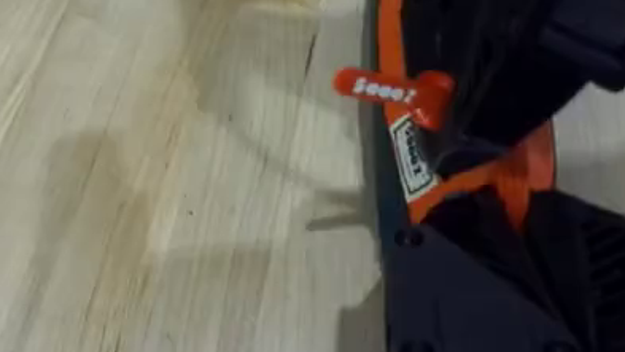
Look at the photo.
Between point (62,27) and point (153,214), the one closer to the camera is point (153,214).
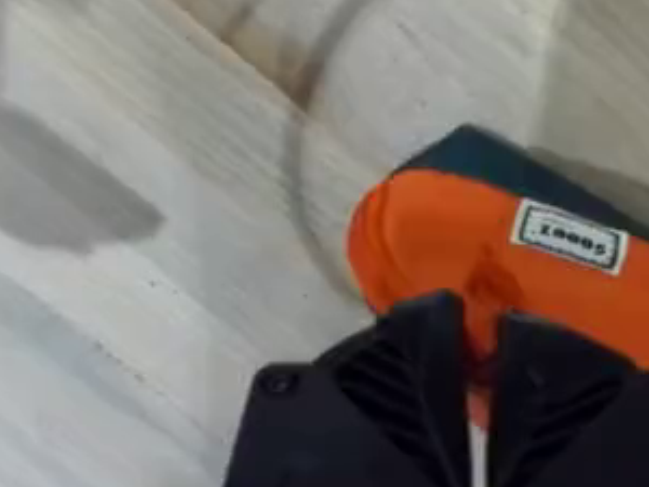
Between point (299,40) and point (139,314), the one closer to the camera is point (299,40).
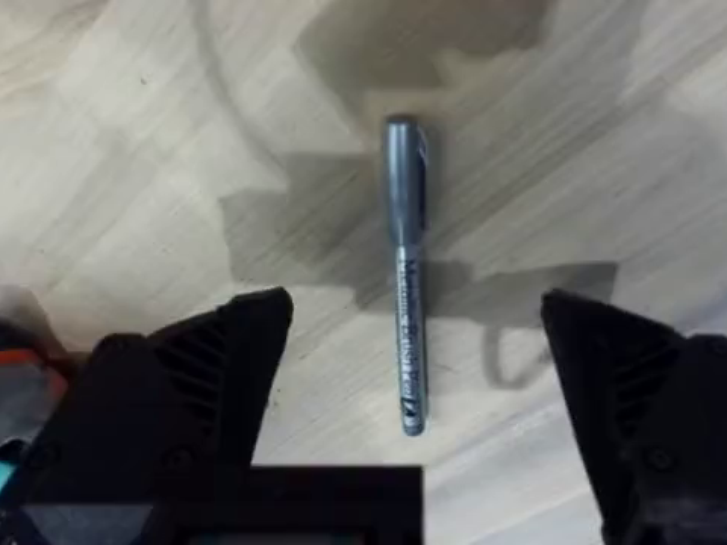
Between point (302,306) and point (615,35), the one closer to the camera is point (615,35).
